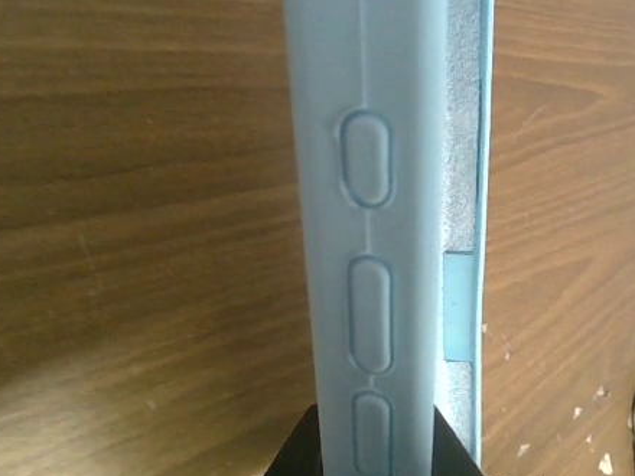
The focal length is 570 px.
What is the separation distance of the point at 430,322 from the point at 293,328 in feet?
0.288

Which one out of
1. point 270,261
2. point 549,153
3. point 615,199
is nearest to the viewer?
point 270,261

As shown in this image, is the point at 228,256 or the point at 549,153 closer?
the point at 228,256

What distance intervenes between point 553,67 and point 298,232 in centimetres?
12.6

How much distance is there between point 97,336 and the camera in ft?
0.347

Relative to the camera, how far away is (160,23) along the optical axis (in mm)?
105

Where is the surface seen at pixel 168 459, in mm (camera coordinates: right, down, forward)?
(-30, 45, 118)

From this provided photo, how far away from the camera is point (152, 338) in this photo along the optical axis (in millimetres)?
113

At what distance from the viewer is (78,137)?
3.90 inches

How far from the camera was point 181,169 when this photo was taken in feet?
0.366

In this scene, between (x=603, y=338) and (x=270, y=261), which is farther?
(x=603, y=338)

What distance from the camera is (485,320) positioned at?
7.41 inches

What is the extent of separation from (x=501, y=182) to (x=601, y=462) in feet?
0.616

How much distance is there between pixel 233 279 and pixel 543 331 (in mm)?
147

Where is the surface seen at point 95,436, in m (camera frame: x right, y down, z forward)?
(-0.041, 0.037, 0.108)

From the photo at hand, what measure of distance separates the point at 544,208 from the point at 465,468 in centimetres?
16.3

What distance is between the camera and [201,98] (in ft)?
0.368

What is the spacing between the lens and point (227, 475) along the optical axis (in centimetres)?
12.9

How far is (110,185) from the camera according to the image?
0.340 ft

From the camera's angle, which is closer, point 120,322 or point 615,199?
point 120,322

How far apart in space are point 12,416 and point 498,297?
0.148m

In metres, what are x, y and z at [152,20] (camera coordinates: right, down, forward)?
(-0.029, -0.039, 0.104)

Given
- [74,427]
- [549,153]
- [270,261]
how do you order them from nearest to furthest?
[74,427] < [270,261] < [549,153]
